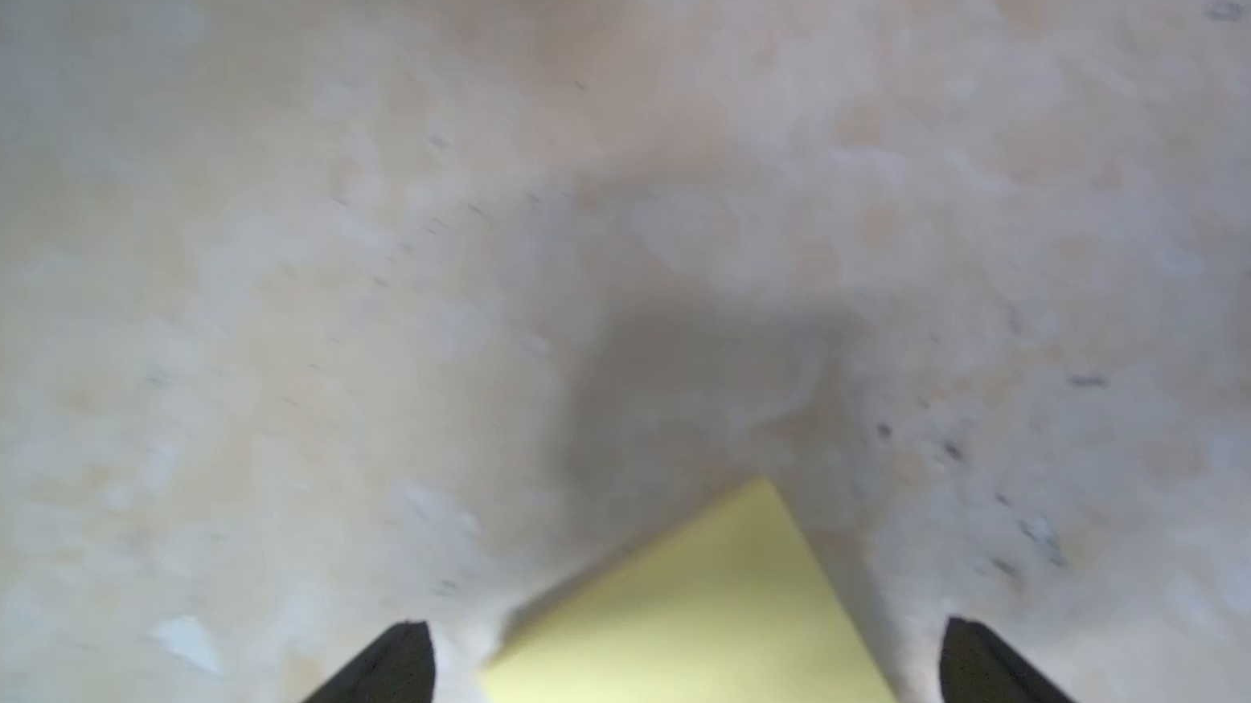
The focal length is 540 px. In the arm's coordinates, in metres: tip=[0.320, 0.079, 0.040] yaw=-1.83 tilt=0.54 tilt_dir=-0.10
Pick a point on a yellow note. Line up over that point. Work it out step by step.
Yellow note: at (711, 693)
Spot straight below the gripper: (687, 587)
Offset right in the image ≈ 0.005 m
Offset up in the image ≈ -0.022 m
Image right, in the arm's axes = (cos(yaw), sin(yaw)) = (cos(-1.83), sin(-1.83)) = (-0.256, -0.967)
Image up, in the arm's axes = (-sin(yaw), cos(yaw)) = (0.967, -0.256)
Move = offset right · image right + offset up · image up = 0.005 · (-0.256, -0.967) + (-0.022) · (0.967, -0.256) = (-0.023, 0.001) m
New position = tip + move = (0.320, 0.079) + (-0.023, 0.001) = (0.297, 0.080) m
Distance to move = √((-0.023)² + 0.001²) = 0.023 m
Already lined up (within 0.02 m)? 0.023 ≥ 0.02, so no
